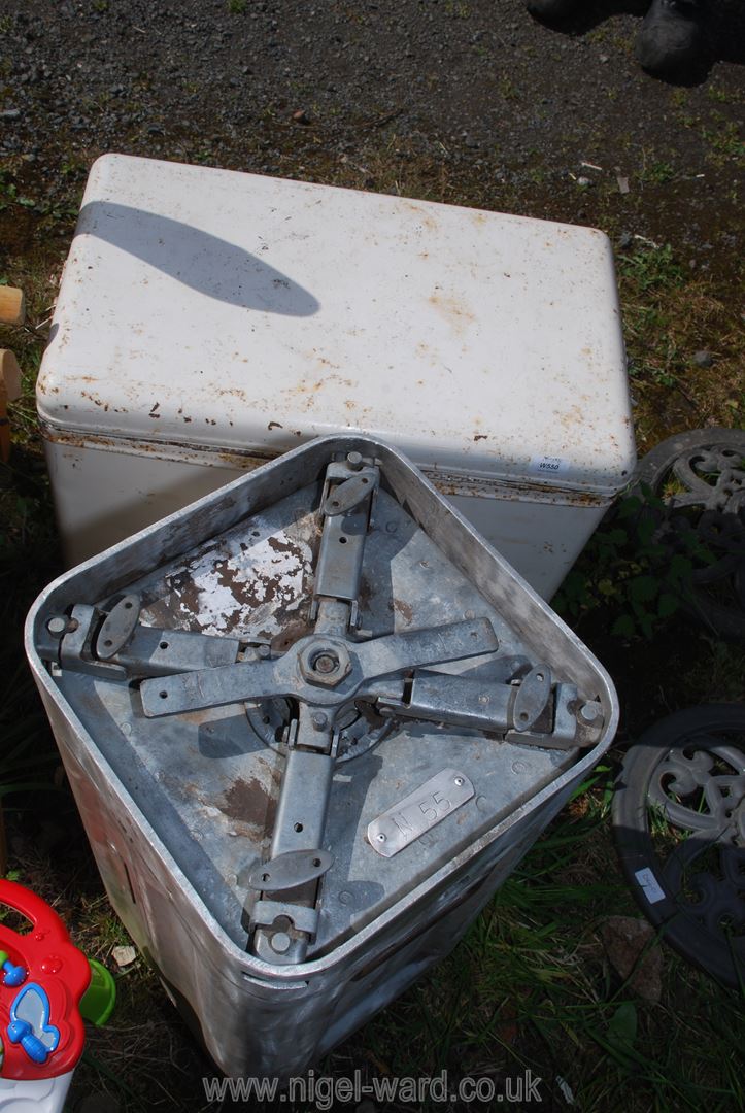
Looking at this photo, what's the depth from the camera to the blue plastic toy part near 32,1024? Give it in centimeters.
96.7cm.

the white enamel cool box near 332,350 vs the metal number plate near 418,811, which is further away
The white enamel cool box.

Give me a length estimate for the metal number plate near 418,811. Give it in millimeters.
87mm.

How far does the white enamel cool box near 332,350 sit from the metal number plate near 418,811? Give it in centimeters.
43.2cm.

